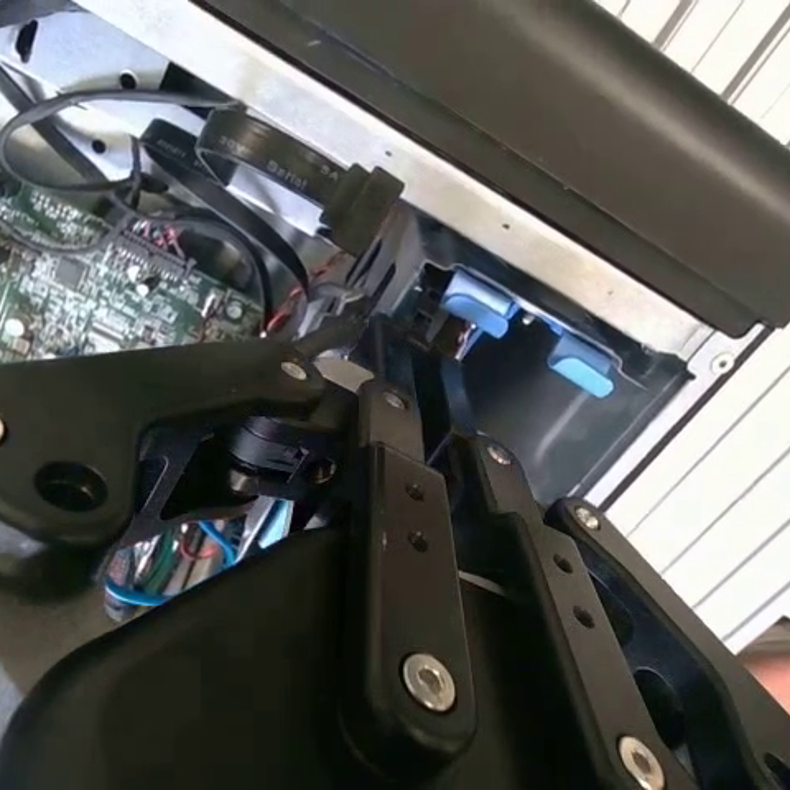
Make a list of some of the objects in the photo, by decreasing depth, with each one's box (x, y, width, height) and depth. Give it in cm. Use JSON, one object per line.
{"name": "black cable", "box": [112, 196, 163, 133], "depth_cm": 27.5}
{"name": "blue plastic clip", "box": [548, 326, 66, 72], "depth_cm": 15.6}
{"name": "blue plastic clip", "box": [441, 272, 74, 67], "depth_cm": 15.0}
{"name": "black ribbon cable", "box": [196, 107, 150, 100], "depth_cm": 10.5}

